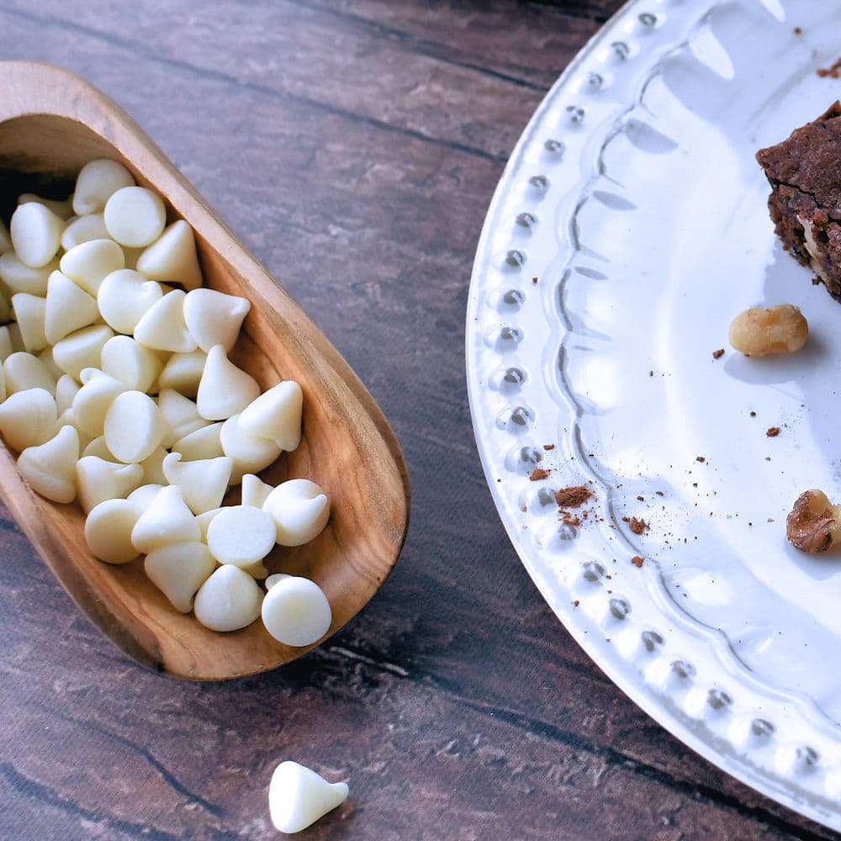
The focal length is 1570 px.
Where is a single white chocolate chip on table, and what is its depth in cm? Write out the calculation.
Location: (301, 796)
Edges: (268, 802), (347, 789)
Span in pixels = sqrt((347 - 268)^2 + (802 - 789)^2) = 80 px
Physical span: about 1.1 cm
Distance = focal length * physical span / span in pixels = 1570 * 1.1 / 80 = 21.6 cm
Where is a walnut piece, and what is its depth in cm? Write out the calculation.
Location: (769, 330)
Edges: (730, 335), (808, 326)
Span in pixels = sqrt((808 - 730)^2 + (335 - 326)^2) = 79 px
Physical span: about 1.2 cm
Distance = focal length * physical span / span in pixels = 1570 * 1.2 / 79 = 23.8 cm
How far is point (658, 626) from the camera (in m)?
0.225
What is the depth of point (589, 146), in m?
0.262
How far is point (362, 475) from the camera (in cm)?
23.0
